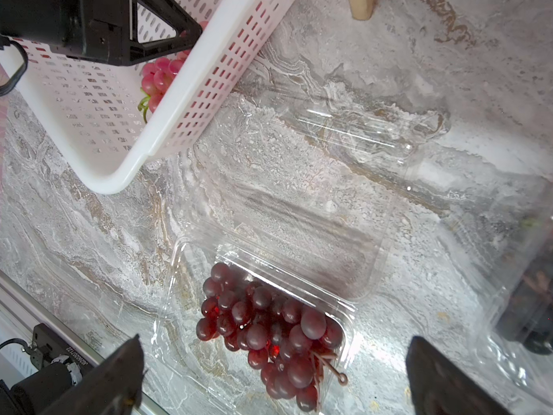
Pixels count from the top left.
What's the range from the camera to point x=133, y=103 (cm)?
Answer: 29.2 cm
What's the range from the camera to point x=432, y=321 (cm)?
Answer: 22.6 cm
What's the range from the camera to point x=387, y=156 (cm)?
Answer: 22.6 cm
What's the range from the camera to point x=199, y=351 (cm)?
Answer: 32.1 cm
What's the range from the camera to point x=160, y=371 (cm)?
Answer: 34.7 cm
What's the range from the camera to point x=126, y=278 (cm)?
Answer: 35.5 cm
